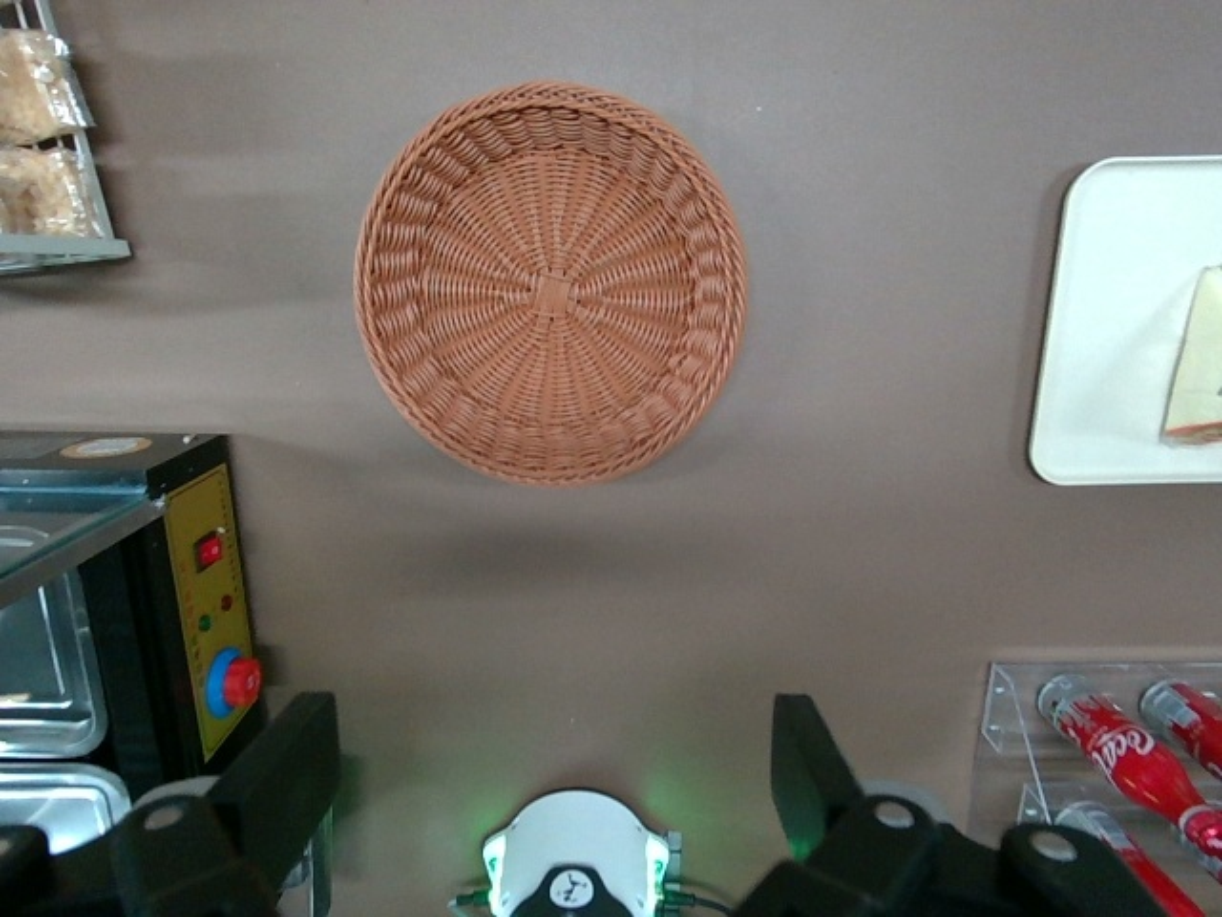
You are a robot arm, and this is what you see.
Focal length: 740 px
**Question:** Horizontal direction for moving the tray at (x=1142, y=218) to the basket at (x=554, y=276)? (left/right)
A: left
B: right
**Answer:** A

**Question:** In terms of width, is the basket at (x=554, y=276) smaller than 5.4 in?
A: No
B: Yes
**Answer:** A

